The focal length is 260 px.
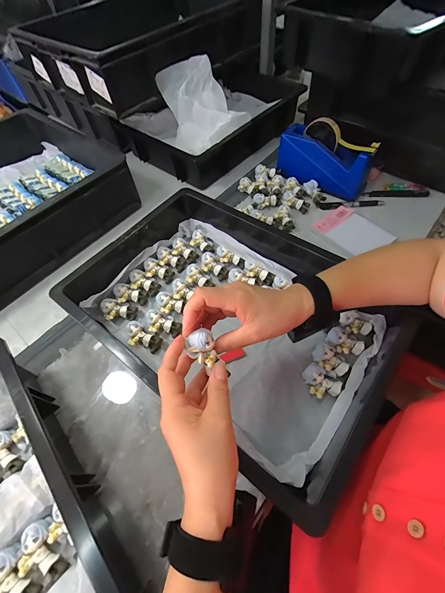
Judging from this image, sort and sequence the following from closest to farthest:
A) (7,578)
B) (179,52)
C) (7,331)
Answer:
(7,578) < (7,331) < (179,52)

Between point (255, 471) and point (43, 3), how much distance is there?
2.202 metres

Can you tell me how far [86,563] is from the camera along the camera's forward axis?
0.227 metres

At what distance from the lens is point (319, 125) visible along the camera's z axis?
506mm

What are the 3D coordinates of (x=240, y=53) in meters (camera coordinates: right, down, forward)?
(0.047, -0.630, 0.687)

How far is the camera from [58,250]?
1.704 feet

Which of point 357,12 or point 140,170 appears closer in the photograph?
point 357,12

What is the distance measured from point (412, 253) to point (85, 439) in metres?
0.477

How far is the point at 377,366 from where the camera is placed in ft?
1.148

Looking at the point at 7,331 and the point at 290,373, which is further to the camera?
the point at 7,331

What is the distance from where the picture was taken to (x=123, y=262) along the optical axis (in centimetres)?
48.9

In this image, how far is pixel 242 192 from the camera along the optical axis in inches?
24.05

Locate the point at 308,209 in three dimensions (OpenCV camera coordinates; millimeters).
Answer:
(180, -182, 555)

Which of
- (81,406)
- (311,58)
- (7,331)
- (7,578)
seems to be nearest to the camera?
(7,578)

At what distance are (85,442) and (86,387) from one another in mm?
77

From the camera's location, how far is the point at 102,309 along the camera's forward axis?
44.4cm

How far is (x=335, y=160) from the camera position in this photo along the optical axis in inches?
20.32

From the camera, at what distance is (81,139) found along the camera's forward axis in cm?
56.9

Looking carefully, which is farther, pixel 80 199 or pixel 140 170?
pixel 140 170

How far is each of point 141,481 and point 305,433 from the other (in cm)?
21.8

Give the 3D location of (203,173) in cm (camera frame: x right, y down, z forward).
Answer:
(-4.5, -28.3, 60.9)

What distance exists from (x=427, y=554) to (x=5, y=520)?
0.404m

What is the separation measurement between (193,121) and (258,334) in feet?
1.893
